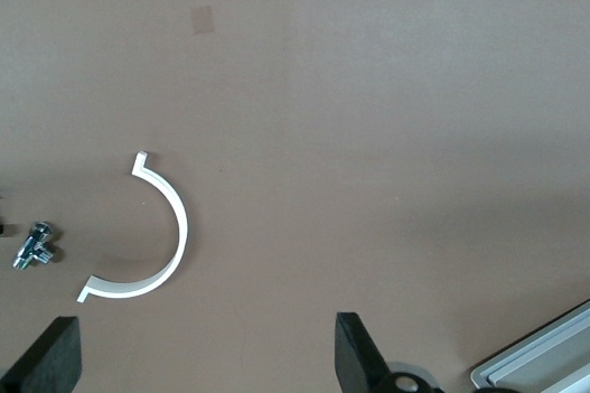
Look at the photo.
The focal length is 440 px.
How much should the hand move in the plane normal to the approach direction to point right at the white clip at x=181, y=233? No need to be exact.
6 cm left and 6 cm down.

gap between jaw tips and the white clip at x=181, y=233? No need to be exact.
Approx. 36 cm.

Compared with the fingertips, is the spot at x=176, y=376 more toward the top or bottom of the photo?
Bottom.

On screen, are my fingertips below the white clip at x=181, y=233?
Yes.

